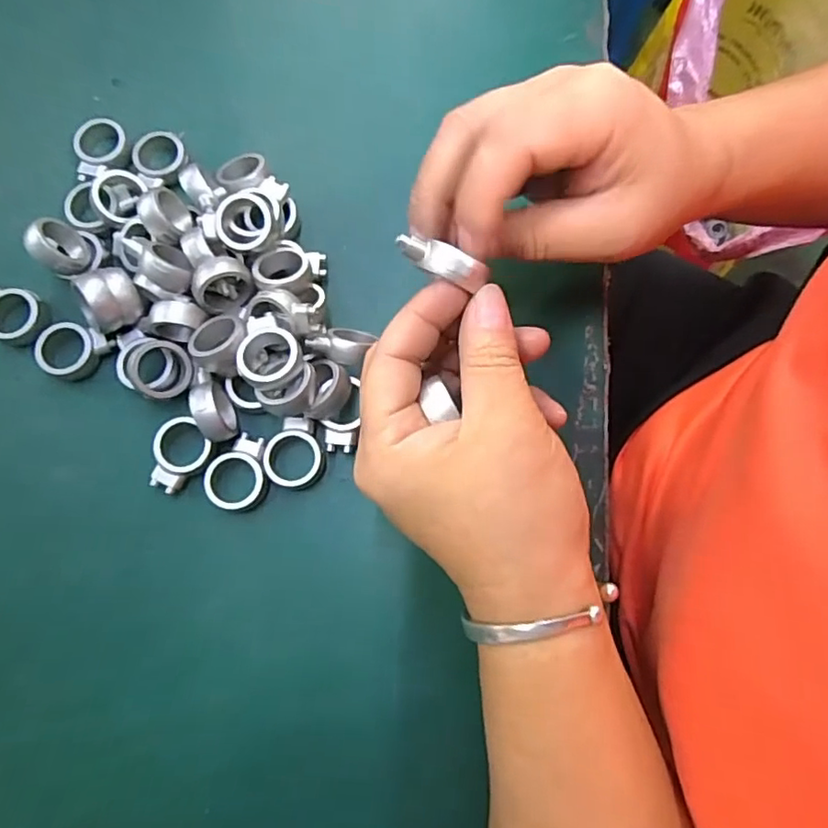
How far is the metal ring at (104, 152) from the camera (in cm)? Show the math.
Edges: (89, 119), (89, 180)
True size ≈ 3.0 cm
Size in the image = 180 − 119 = 61 px
Focal length ≈ 580 px
Distance from the camera = focal length × true size / size in the image = 580 × 3.0 / 61 = 28.5 cm
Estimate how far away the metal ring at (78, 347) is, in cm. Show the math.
Edges: (32, 347), (113, 347)
True size ≈ 3.7 cm
Size in the image = 113 − 32 = 81 px
Distance from the camera = focal length × true size / size in the image = 580 × 3.7 / 81 = 26.5 cm
